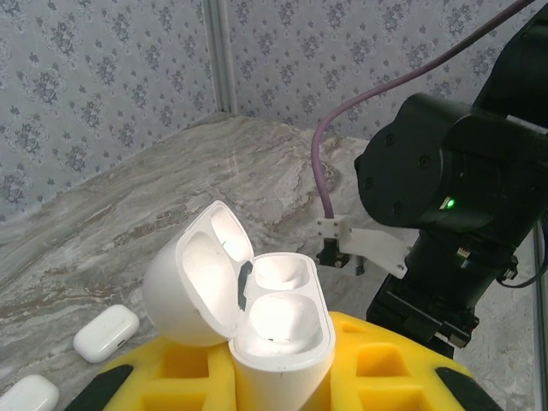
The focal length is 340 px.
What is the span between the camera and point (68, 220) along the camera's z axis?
1.716ft

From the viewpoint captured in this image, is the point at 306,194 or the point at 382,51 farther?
the point at 382,51

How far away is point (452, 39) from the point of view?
60.9cm

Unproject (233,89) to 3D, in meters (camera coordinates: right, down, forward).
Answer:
(-0.122, -0.316, 0.910)

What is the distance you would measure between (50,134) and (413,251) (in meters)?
0.608

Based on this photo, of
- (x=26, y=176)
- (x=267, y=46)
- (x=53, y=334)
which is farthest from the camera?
(x=267, y=46)

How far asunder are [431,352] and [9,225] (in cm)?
63.6

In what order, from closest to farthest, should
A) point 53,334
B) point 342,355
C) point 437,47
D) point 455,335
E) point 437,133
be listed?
point 342,355 → point 437,133 → point 455,335 → point 53,334 → point 437,47

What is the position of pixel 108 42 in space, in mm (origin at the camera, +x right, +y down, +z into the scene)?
(-315, -304, 617)

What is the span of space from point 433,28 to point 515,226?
0.555 meters

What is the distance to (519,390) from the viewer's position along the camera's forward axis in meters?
0.298

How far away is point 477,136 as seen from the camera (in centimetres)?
16.1

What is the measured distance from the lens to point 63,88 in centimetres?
57.1

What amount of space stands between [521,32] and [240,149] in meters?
0.554

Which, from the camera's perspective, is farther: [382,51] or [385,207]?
[382,51]

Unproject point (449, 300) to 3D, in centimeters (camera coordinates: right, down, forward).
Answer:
(11.7, 6.4, 22.8)

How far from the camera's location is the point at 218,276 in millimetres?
73

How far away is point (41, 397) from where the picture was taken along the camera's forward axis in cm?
28.9

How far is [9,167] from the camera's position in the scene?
530 mm

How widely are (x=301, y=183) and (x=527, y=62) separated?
0.415 m

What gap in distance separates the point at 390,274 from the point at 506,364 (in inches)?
7.15

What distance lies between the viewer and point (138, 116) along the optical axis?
0.714 metres

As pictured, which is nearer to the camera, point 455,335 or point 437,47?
point 455,335
